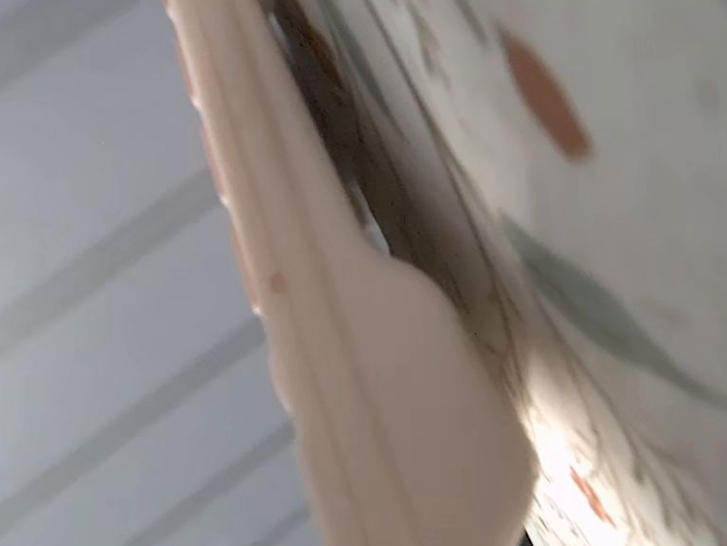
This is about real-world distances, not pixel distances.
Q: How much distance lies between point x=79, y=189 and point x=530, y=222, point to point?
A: 4.9 inches
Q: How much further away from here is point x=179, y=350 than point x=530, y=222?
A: 5.2 inches
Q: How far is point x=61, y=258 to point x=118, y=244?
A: 0.5 inches
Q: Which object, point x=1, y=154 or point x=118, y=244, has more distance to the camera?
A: point x=118, y=244
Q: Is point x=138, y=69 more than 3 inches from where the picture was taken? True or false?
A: true
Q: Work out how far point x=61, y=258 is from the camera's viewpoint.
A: 6.5 inches
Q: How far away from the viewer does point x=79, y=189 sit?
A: 6.2 inches
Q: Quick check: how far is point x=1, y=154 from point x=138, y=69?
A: 1.3 inches
